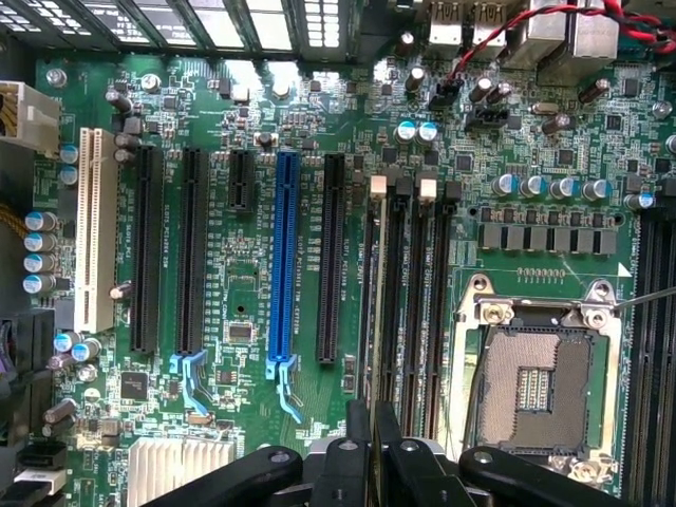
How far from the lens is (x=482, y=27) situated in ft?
0.557

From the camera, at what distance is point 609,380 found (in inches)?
7.45

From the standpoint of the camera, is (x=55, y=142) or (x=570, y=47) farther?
(x=55, y=142)

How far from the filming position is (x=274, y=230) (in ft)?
0.594

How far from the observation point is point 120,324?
0.188m

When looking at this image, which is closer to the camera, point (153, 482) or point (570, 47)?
point (570, 47)

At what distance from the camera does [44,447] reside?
18.6cm

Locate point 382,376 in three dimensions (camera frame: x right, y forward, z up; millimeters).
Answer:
(21, 188, -53)

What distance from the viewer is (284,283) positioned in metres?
0.181

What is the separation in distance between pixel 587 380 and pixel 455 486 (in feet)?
0.461

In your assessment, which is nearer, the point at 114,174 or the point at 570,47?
the point at 570,47

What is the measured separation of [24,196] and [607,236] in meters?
0.260

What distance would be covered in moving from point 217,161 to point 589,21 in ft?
0.522

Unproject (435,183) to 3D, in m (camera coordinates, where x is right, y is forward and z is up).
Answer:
(0.040, 0.169, 0.030)

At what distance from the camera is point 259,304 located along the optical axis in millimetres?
188

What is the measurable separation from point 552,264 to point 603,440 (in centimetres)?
8.5

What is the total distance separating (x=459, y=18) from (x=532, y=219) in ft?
0.298

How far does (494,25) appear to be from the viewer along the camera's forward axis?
17.0 cm

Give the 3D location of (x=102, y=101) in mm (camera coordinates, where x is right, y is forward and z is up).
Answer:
(-105, 185, 70)

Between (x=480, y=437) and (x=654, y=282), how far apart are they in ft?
0.347

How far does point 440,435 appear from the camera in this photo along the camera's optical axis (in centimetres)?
18.9
